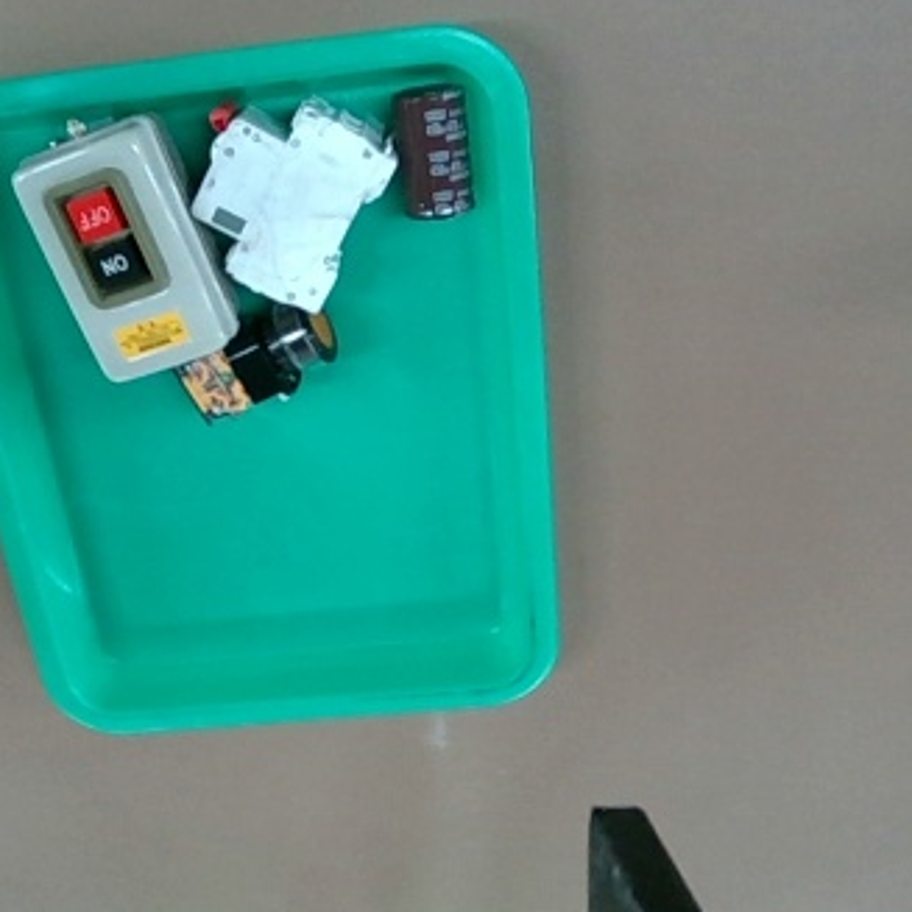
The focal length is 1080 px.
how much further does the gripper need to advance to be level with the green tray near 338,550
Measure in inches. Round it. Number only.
15

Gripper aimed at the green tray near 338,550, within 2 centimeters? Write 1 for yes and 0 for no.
0

